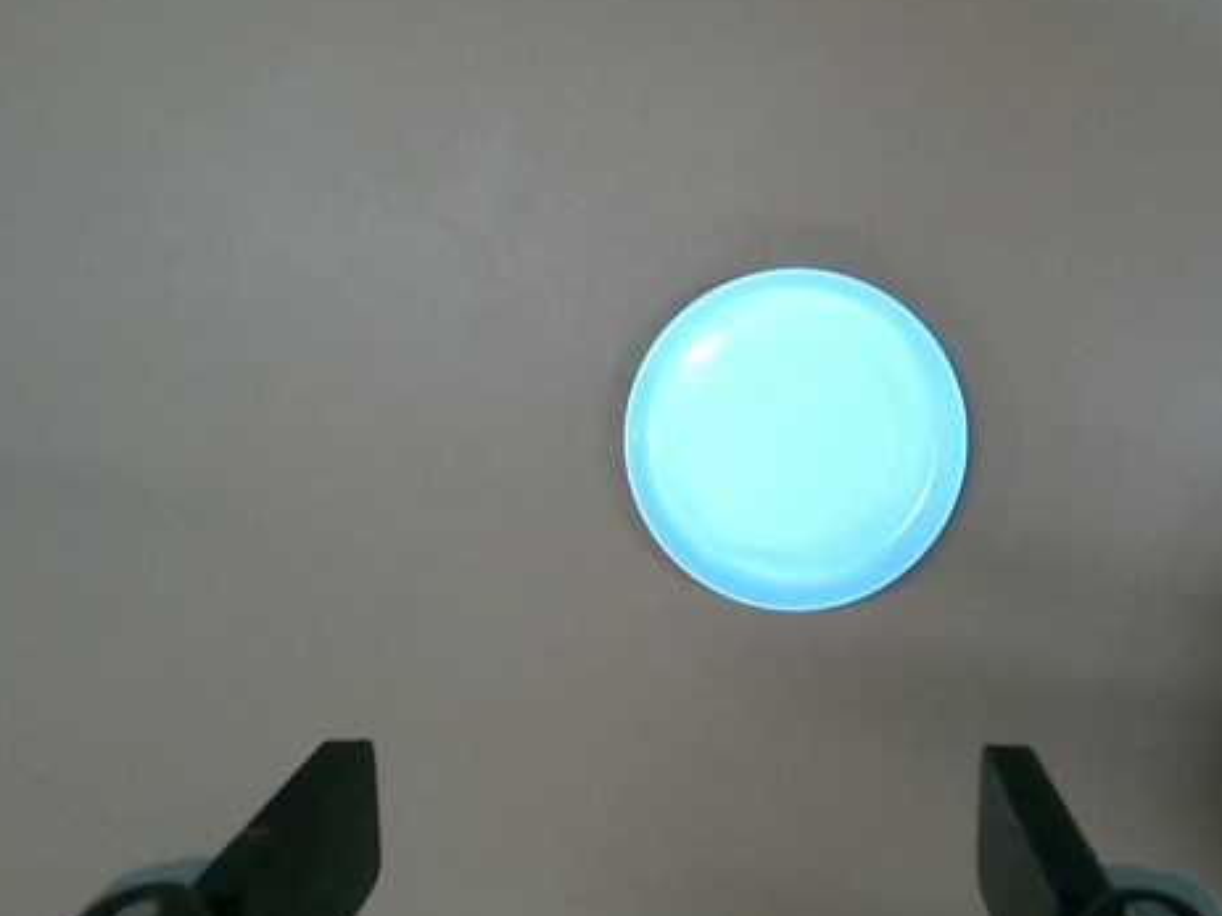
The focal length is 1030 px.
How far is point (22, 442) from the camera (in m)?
0.585
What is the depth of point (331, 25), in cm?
57.7
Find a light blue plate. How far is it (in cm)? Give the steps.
Location: (795, 436)
Opposite edges: (797, 270), (797, 611)
Size in pixels = 611 - 270 = 341 px
Physical size ≈ 18.7 cm
Distance = focal length · physical size / size in pixels = 1030 · 18.7 / 341 = 56.5 cm
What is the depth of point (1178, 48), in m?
0.567
